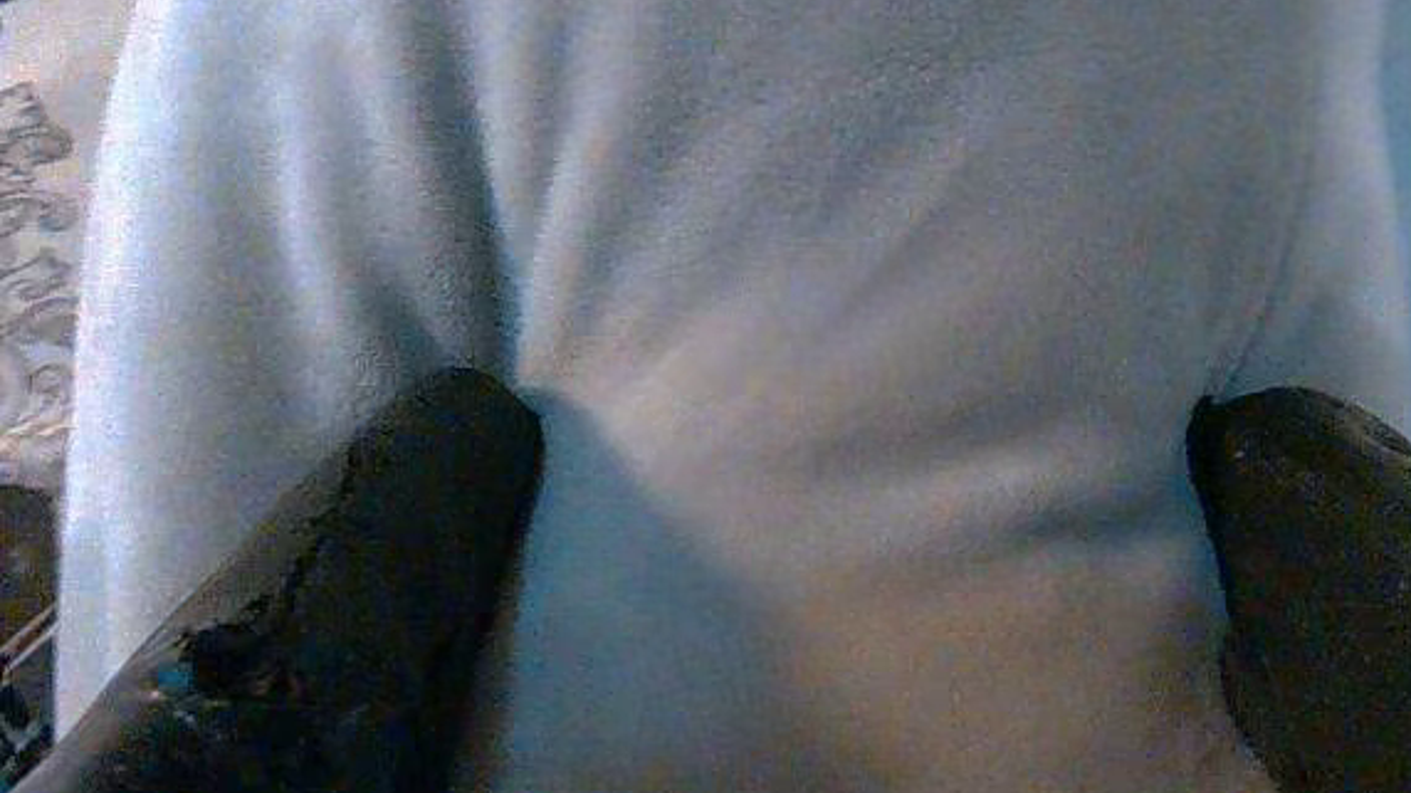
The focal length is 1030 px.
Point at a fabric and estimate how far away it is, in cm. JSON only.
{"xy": [866, 134], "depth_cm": 8.5}
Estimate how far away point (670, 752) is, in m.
0.084
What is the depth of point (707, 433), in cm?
9.0
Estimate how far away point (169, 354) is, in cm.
9.5
